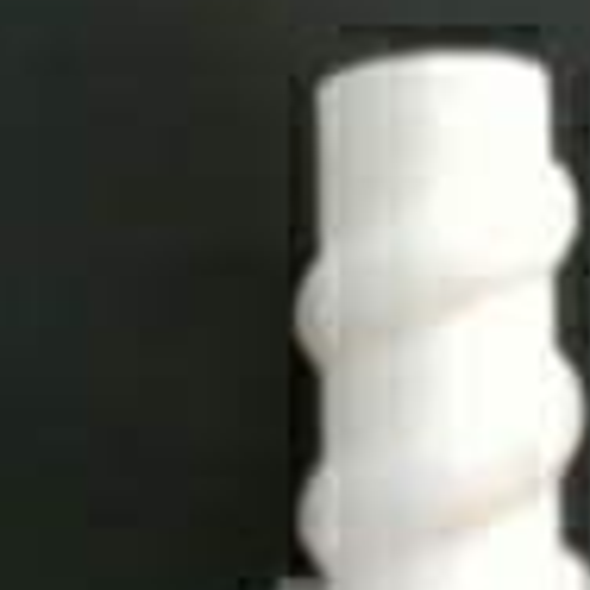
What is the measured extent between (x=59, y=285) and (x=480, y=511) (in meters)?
0.051

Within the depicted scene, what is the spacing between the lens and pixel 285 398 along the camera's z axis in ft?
0.352

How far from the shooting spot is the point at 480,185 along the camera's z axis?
0.068 meters

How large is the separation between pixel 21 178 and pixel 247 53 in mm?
23

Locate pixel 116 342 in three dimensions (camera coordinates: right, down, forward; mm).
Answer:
(-18, 3, 104)

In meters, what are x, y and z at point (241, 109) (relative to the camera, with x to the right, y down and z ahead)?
(-0.006, -0.011, 0.104)

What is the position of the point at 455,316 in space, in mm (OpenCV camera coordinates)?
(11, 1, 68)

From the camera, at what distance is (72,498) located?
10.4 centimetres

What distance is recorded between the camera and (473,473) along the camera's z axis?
2.66 inches

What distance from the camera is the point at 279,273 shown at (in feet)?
0.348

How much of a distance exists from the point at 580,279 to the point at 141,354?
4.9 cm

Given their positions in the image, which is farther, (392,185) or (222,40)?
(222,40)

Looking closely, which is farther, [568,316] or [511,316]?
[568,316]

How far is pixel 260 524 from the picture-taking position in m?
0.108

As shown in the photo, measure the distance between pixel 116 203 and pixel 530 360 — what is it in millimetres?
49

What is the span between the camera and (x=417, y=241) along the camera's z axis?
0.068 metres

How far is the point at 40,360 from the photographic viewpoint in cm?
10.3

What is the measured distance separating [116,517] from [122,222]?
17 millimetres

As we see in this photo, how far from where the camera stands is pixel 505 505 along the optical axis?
0.068m

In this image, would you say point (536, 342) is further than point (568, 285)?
No
